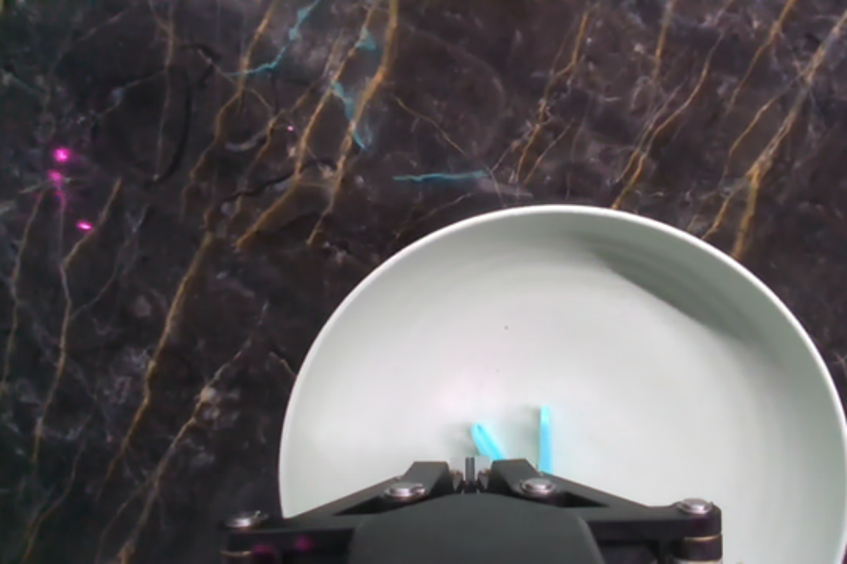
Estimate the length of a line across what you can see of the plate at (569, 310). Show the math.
True size ≈ 17.6 cm
Opposite edges: (311, 348), (840, 404)
Apparent size = √((840 - 311)² + (404 - 348)²) = 532 px
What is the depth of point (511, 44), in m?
0.26
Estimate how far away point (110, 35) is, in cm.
26.6
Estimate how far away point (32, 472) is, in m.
0.29
